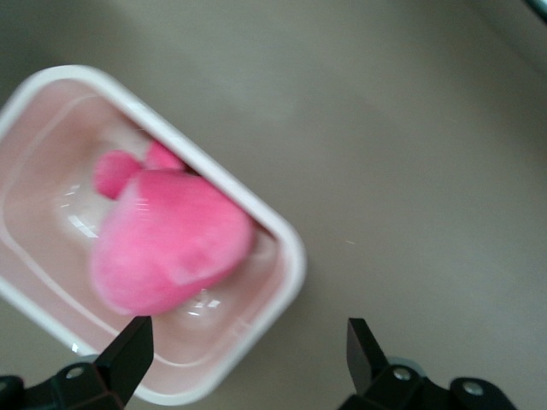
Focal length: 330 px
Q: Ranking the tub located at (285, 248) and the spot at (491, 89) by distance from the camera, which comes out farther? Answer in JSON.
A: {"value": "spot at (491, 89)"}
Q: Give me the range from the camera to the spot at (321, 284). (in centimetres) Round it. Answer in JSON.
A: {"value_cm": 48}
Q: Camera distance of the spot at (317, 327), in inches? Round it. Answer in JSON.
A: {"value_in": 19}
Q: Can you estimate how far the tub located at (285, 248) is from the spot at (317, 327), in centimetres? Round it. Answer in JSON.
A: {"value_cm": 21}
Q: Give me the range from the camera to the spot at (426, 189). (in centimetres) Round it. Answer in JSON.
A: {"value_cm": 46}
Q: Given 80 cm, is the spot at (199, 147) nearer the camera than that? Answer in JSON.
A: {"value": true}
